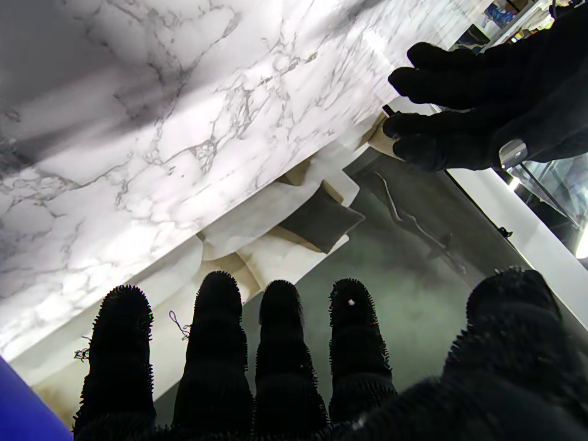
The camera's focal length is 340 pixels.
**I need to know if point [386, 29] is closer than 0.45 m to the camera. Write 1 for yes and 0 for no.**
1

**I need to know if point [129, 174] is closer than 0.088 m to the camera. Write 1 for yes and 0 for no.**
0

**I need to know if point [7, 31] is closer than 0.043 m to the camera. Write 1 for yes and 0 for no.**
0

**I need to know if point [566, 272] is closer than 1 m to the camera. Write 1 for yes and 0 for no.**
0

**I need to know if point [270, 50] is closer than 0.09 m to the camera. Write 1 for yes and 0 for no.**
0

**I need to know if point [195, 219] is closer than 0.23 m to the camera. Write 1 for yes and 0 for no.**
0

